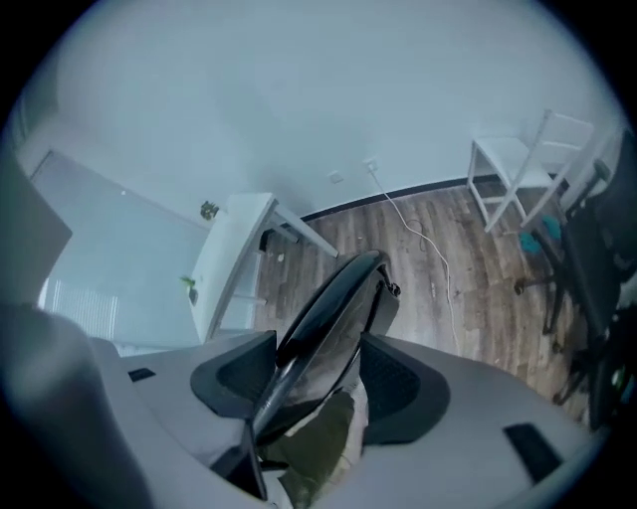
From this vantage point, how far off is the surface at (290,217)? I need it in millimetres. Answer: Close to 758 mm.
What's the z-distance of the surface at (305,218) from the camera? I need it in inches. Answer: About 57.9 in from the camera.
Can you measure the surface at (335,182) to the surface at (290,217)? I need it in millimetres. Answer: 529 mm
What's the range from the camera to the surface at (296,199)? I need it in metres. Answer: 1.232 m, roughly.
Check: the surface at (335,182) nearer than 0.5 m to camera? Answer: no
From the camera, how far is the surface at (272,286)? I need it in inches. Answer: 59.5 in, roughly.
